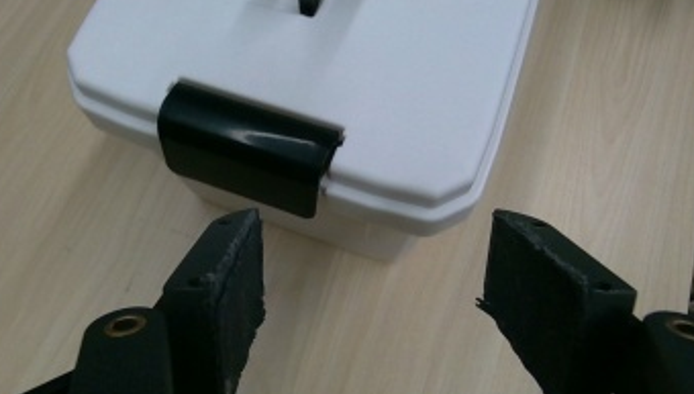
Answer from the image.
1. What is the distance between the surface at (45, 356) and the black side latch near (248, 150), measured point to point?
approx. 22.2 centimetres
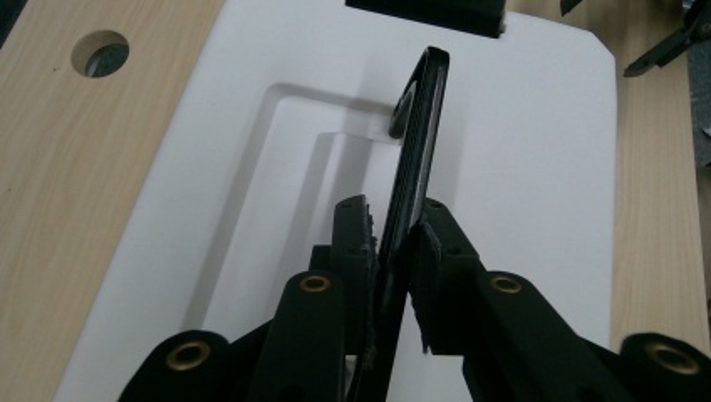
2. What is the distance between the black handle near (416, 158) and the surface at (522, 144), measured point to point?
approx. 7.0 centimetres
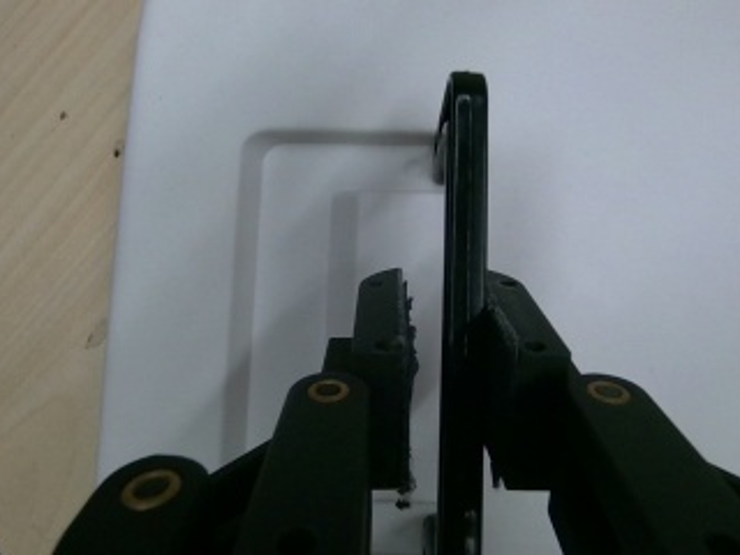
3. What is the distance between the lid near (618, 174) and the surface at (102, 440), measured point to point?
approx. 17.4 centimetres
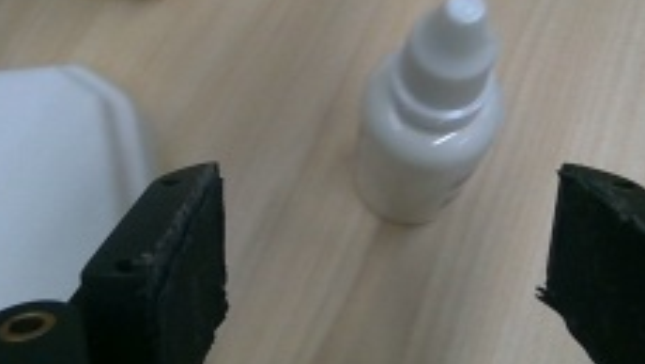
4. What is the distance between the surface at (499, 40) and the bottle near (429, 111), measured point to point?
approx. 8.8 centimetres
